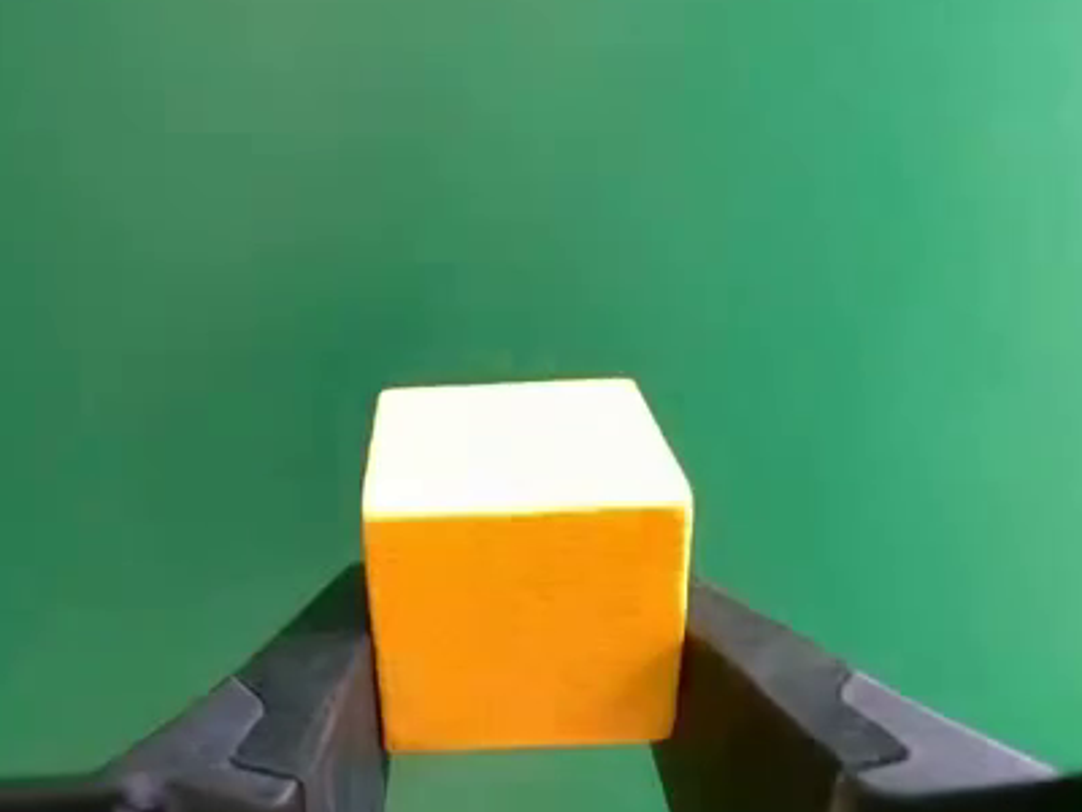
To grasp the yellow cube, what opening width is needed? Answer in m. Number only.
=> 0.029
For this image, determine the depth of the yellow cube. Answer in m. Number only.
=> 0.080
